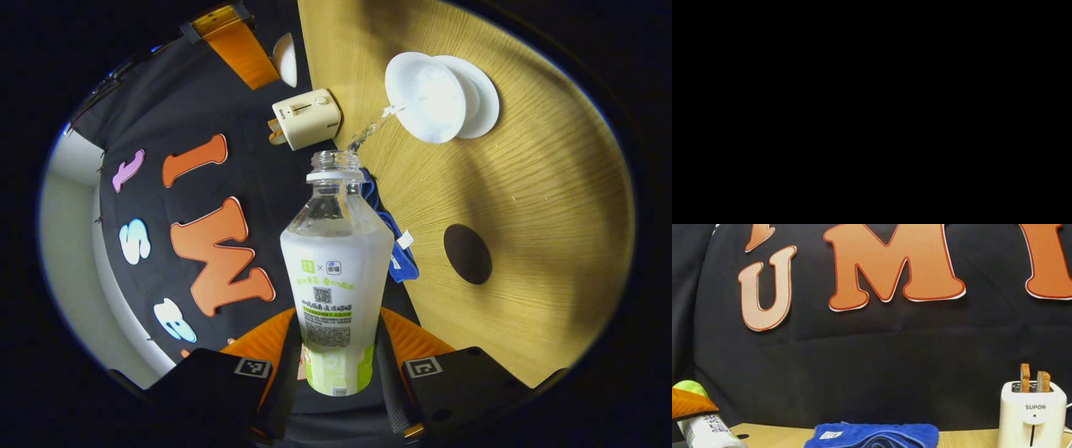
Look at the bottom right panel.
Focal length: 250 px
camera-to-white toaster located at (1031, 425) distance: 263 millimeters
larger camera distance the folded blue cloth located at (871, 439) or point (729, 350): Point (729, 350)
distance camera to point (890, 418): 561 millimeters
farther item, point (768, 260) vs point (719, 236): Point (719, 236)
